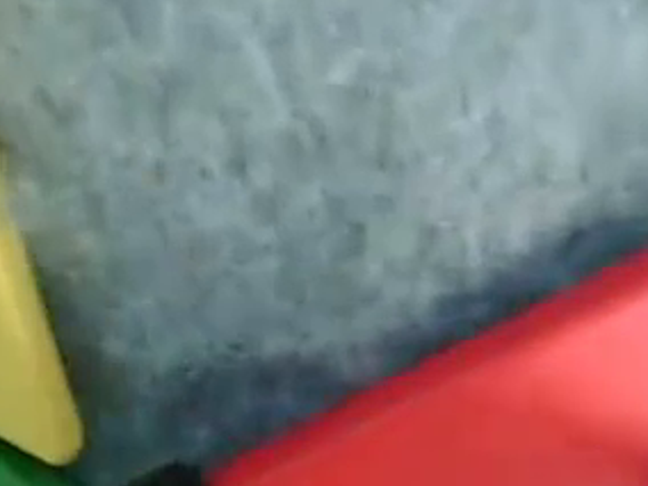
The depth of the surface at (519, 366) is 4.3in.
The depth of the surface at (306, 35) is 4.2in.
The Euclidean distance from the surface at (475, 389) to the surface at (19, 309) measures 1.9in.
